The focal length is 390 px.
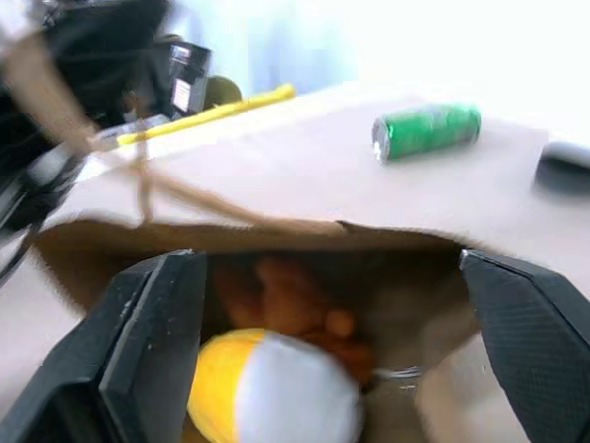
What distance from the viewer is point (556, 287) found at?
0.07m

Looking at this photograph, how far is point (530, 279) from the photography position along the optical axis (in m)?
0.07

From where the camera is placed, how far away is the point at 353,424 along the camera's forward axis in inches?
7.22

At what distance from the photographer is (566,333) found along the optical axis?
6.3 centimetres

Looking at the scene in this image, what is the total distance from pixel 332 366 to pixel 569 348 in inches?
5.56

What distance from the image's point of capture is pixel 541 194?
0.41 metres

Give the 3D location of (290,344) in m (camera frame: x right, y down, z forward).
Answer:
(-0.002, 0.061, 0.193)

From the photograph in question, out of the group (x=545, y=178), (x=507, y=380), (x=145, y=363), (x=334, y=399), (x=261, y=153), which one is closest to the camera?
(x=145, y=363)

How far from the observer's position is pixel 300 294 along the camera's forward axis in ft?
0.75

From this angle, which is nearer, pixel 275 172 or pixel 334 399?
pixel 334 399

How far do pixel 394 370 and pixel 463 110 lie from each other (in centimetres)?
41.0

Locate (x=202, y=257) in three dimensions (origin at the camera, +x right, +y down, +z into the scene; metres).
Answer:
(-0.023, 0.009, 0.098)

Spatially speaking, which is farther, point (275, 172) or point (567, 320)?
point (275, 172)

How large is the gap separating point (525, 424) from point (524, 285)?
27 millimetres

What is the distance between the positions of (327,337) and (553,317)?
0.17 metres

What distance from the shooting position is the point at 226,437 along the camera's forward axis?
0.17 meters

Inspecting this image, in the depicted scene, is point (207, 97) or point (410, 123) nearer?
point (410, 123)

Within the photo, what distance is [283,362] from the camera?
0.18 meters

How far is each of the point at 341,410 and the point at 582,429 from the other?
134 mm

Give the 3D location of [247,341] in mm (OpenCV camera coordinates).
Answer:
(-23, 59, 190)

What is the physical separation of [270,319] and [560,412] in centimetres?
16.8

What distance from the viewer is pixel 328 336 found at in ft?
0.73

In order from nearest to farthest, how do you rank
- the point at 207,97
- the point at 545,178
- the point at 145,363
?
the point at 145,363 < the point at 545,178 < the point at 207,97
